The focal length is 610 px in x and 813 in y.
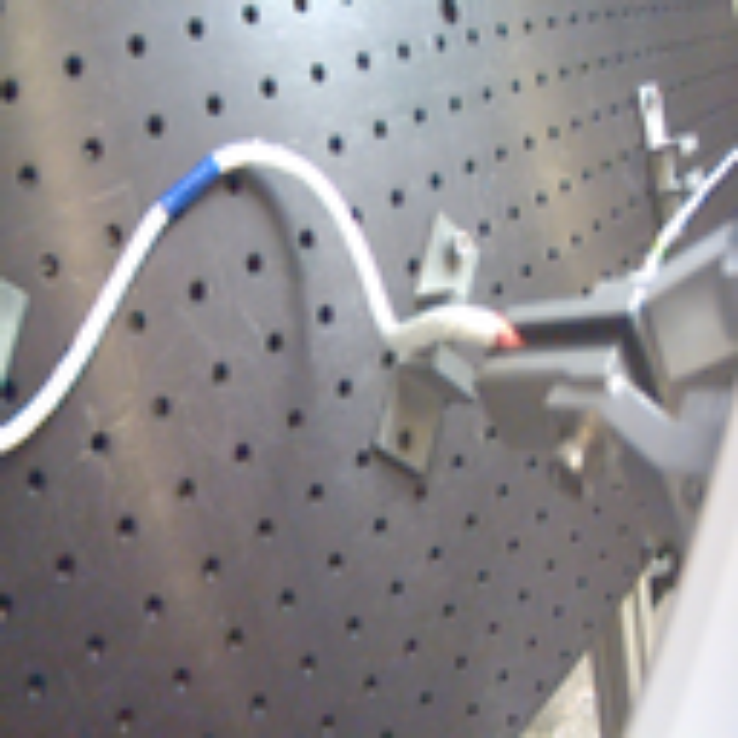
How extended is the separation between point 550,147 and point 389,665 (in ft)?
0.76

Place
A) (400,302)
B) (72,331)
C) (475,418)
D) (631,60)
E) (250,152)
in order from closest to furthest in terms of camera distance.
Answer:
1. (72,331)
2. (250,152)
3. (400,302)
4. (475,418)
5. (631,60)

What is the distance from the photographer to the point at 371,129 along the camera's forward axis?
260 mm

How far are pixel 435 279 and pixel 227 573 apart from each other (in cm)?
13.4

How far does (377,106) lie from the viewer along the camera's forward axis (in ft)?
0.86

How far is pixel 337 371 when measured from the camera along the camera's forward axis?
0.25 m

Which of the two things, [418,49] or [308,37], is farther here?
[418,49]

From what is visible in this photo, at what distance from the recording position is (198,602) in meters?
0.21

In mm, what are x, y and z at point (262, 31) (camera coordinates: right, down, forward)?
(-46, -104, 229)

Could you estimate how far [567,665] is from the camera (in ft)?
1.13

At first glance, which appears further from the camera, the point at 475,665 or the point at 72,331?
the point at 475,665

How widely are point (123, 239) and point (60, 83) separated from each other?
0.05 meters

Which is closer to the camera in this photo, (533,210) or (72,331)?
(72,331)

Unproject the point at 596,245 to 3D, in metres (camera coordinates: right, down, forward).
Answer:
(0.138, -0.060, 0.356)

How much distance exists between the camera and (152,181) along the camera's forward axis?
20.5 centimetres

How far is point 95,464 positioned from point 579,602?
0.930 feet

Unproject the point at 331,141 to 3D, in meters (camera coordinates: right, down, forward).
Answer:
(-0.019, -0.076, 0.257)

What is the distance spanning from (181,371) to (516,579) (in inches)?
7.74

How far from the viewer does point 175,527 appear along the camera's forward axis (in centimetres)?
21.1

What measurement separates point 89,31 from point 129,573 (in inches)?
5.81

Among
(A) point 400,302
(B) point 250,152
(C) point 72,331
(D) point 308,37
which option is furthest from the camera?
(A) point 400,302

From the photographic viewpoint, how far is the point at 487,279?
0.985ft

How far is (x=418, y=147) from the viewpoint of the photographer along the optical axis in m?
0.28
